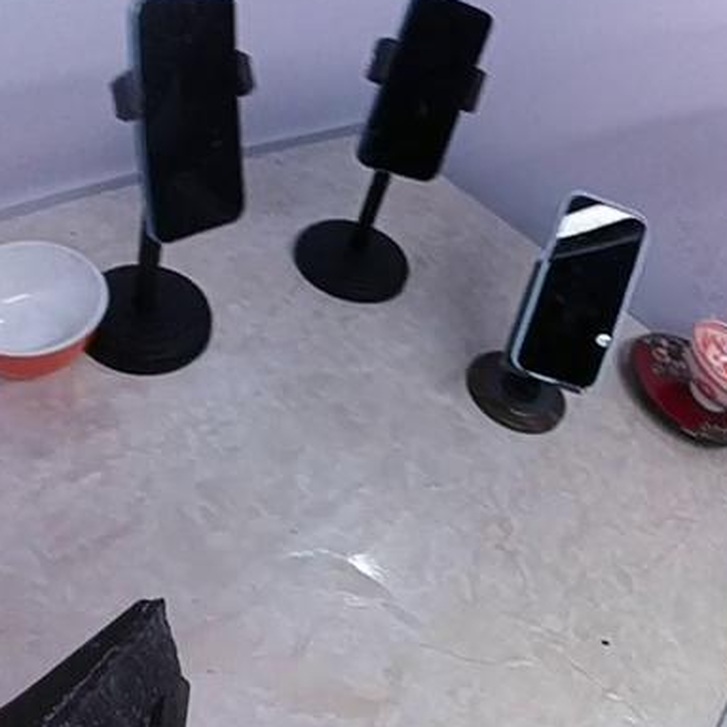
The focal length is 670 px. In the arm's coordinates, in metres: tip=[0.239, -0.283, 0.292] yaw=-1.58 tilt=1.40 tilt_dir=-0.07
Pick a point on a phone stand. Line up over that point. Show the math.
Phone stand: at (156, 327)
Where the gripper would land: below the picture
Error right in the picture ≈ -0.141 m
Error up in the picture ≈ 0.327 m
Picture right, in the arm's axes = (cos(yaw), sin(yaw)) = (cos(-1.58), sin(-1.58)) = (-0.009, -1.000)
Picture up, in the arm's axes = (-sin(yaw), cos(yaw)) = (1.000, -0.009)
Move = error right × picture right + error up × picture up = -0.141 × (-0.009, -1.000) + 0.327 × (1.000, -0.009) = (0.328, 0.138) m
Goal = tip + move = (0.239, -0.283) + (0.328, 0.138) = (0.567, -0.145) m
Length of the move = √(0.328² + 0.138²) = 0.356 m
Already lined up (within 0.02 m)? 0.356 ≥ 0.02, so no
